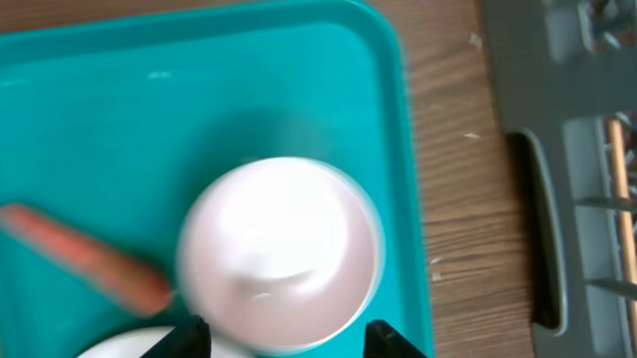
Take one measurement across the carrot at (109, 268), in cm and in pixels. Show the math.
Actual size ≈ 12.7 cm
Opposite edges: (10, 204), (167, 305)
Apparent size = sqrt((167 - 10)^2 + (305 - 204)^2) = 187 px
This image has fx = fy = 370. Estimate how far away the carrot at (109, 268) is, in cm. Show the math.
Distance from the camera = focal length * actual size / apparent size = 370 * 12.7 / 187 = 25.1 cm
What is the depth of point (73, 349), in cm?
26.7
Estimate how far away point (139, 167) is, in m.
0.256
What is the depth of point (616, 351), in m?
0.227
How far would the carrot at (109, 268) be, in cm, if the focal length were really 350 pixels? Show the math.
Distance from the camera = focal length * actual size / apparent size = 350 * 12.7 / 187 = 23.8 cm
